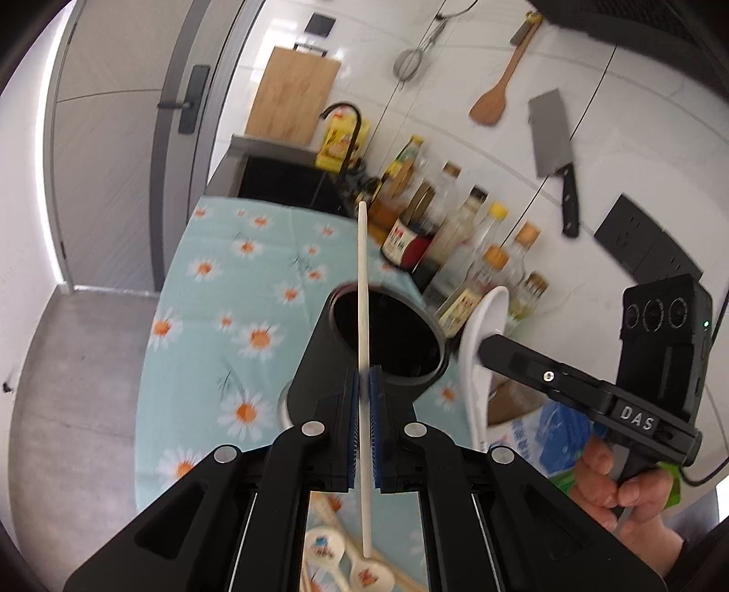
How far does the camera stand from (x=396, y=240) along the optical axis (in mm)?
585

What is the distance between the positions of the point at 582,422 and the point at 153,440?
0.510 meters

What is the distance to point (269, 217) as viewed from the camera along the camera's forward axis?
564 mm

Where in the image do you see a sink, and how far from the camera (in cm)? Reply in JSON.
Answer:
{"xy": [283, 182], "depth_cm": 93.3}

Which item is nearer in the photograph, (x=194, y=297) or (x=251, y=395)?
(x=251, y=395)

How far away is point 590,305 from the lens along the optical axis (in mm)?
313

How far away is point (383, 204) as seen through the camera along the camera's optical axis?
63.3 centimetres

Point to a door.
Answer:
(114, 137)

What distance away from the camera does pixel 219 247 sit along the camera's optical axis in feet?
1.431

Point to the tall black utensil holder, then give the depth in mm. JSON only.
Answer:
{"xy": [387, 333], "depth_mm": 264}

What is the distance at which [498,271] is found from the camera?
37.8cm

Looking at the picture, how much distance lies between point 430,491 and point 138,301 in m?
1.663

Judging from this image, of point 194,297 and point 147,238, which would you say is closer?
point 194,297

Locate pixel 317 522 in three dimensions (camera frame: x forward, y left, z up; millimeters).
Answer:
(212, 48, -212)

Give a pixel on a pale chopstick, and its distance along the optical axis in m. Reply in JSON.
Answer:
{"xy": [362, 292], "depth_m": 0.136}

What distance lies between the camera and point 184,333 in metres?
0.298

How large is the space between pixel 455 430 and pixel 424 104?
33.86 inches

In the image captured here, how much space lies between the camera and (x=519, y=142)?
16.50 inches

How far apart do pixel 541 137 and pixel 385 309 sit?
0.434 meters

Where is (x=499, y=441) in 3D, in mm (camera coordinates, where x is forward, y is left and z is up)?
(326, -185, -189)

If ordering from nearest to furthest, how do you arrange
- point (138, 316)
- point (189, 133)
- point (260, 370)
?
point (260, 370), point (189, 133), point (138, 316)
